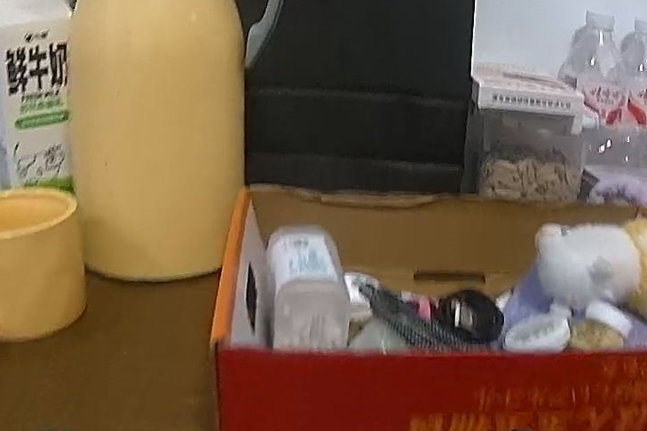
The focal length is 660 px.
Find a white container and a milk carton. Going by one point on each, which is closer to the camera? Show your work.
White container: at (304, 270), depth ≈ 37.1 cm
Milk carton: at (28, 26), depth ≈ 51.8 cm
Depths: 37.1 < 51.8
Closer: white container
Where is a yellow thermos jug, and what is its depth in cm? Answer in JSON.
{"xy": [161, 54], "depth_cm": 44.3}
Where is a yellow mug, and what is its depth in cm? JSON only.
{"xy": [14, 274], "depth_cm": 39.7}
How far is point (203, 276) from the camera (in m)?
0.518
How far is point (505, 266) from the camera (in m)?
0.517
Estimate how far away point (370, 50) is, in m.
0.579
